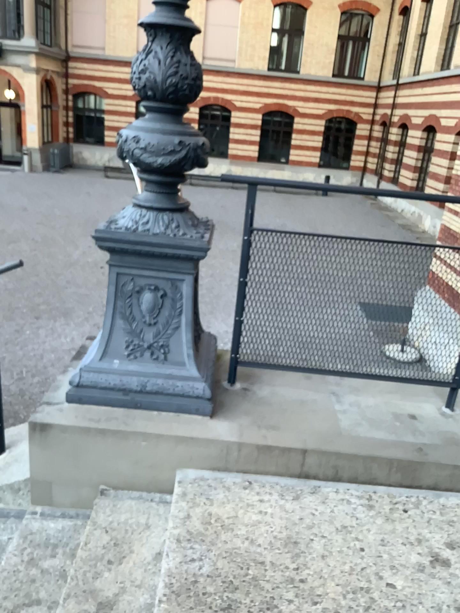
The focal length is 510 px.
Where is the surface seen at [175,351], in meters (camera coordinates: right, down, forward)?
(-0.24, 0.23, 2.25)

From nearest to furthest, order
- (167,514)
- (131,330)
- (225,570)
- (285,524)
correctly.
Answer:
(225,570)
(285,524)
(167,514)
(131,330)

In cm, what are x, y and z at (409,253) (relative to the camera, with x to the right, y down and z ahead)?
(80, -20, 229)

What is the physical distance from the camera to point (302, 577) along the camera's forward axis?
5.62 ft

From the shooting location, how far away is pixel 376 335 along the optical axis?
7.95 feet

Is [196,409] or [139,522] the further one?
[196,409]

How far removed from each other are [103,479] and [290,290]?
1165 millimetres

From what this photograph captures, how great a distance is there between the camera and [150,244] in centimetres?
208

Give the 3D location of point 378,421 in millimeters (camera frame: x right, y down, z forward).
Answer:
(688, 561, 2371)

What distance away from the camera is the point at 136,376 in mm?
2213

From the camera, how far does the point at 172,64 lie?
1934 millimetres

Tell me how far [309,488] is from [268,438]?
10.2 inches

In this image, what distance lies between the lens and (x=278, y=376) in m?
2.62

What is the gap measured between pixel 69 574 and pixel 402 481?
1.36 metres

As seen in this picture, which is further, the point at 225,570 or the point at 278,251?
the point at 278,251

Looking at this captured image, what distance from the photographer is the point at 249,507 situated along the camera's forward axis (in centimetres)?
200

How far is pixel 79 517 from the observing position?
7.27ft

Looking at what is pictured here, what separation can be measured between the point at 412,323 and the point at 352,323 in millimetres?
279

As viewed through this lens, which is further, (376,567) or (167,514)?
(167,514)

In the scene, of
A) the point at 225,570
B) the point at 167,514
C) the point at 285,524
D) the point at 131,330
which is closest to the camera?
the point at 225,570

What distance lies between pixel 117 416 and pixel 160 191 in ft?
3.15

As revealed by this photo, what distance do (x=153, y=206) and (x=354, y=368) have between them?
1217mm

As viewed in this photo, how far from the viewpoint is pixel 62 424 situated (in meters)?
2.13
